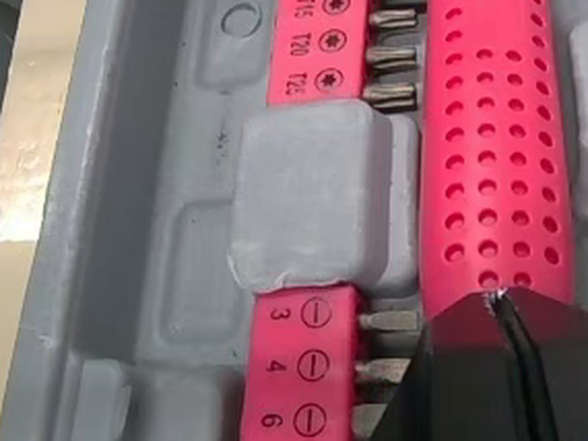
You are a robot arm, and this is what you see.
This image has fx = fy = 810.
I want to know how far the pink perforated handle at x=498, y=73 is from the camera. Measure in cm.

12.4 centimeters.

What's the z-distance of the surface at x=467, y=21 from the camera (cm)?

13.0 centimeters.

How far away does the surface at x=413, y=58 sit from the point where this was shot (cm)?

13.7 centimeters.

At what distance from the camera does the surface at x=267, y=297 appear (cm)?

12.4 centimeters.

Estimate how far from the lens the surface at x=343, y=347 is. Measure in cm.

11.6 centimeters.

